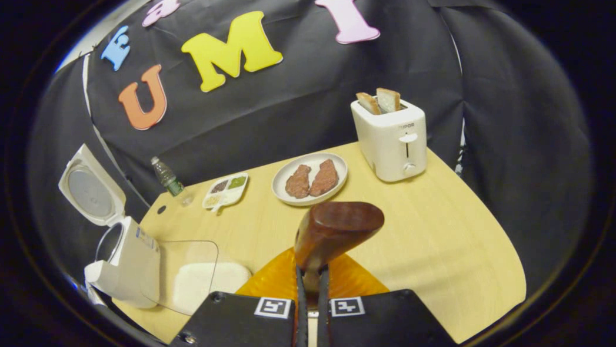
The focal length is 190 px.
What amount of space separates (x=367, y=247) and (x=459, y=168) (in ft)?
3.139

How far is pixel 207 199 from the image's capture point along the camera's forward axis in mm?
566

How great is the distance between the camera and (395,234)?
297 mm

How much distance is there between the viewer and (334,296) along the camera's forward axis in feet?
0.247

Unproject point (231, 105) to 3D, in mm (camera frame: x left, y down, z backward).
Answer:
(298, -302, -649)

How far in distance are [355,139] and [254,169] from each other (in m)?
0.418

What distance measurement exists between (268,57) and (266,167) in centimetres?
46.5

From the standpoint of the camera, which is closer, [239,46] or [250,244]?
[250,244]

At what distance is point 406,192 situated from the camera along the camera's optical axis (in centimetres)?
36.9

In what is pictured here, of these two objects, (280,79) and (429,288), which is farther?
(280,79)

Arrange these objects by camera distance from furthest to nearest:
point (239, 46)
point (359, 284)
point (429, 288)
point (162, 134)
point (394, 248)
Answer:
point (162, 134) → point (239, 46) → point (394, 248) → point (429, 288) → point (359, 284)

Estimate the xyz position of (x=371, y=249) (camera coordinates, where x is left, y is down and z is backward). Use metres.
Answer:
(-0.109, 0.148, -0.287)

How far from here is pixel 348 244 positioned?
72 mm

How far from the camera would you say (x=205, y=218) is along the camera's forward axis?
49.6 centimetres

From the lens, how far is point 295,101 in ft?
2.142

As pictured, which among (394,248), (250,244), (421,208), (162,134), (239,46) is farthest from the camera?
(162,134)

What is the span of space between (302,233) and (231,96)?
72.3 centimetres

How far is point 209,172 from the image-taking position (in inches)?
31.52

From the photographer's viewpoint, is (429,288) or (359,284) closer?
(359,284)

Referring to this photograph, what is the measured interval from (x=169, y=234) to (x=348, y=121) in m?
0.804

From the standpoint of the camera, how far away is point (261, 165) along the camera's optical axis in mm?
797

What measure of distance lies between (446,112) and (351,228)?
91.9cm

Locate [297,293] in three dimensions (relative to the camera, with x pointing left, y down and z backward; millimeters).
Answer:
(5, 69, -78)
